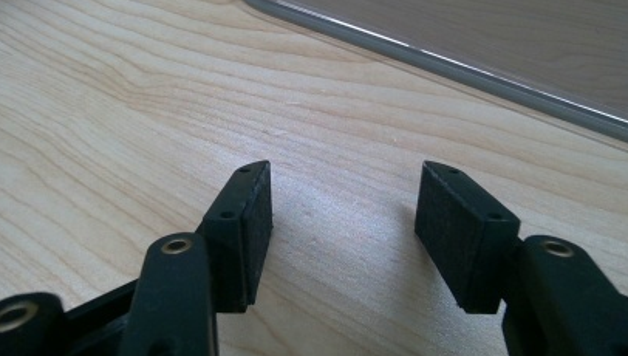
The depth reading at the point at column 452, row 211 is 77 mm.
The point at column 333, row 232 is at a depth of 107 mm.
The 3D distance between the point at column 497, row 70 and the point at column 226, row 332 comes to 142 mm.
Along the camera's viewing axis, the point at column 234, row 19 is 161 mm out.
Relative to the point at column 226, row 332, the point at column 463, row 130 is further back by 33 mm.
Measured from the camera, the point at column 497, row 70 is 140 mm away.
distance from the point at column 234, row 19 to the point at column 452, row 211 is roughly 138 mm
